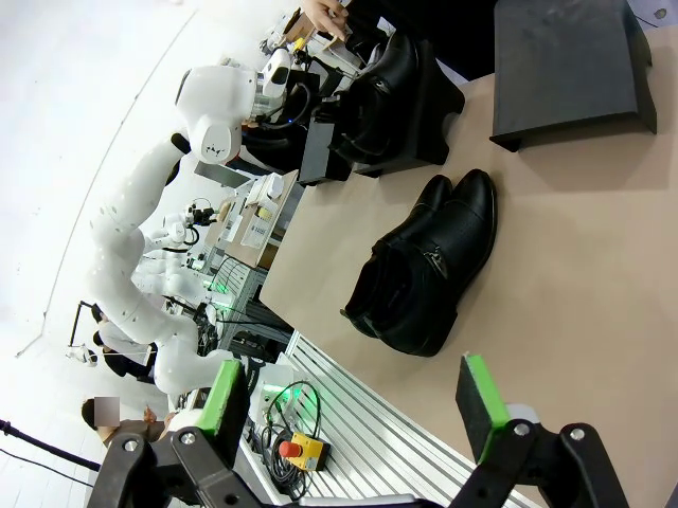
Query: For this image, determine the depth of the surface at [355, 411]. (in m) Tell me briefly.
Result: The distance from the camera to the surface at [355, 411] is 0.804 meters.
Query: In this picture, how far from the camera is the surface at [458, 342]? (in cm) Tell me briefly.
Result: Along the camera's viewing axis, the surface at [458, 342] is 46.2 centimeters out.
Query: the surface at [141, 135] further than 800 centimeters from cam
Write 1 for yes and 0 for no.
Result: 0
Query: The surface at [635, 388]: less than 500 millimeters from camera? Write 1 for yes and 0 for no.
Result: 1
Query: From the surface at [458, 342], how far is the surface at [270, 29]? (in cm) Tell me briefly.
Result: As the crow flies, the surface at [458, 342] to the surface at [270, 29] is 589.4 centimeters.
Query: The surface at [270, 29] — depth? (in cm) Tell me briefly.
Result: The depth of the surface at [270, 29] is 497.6 centimeters.
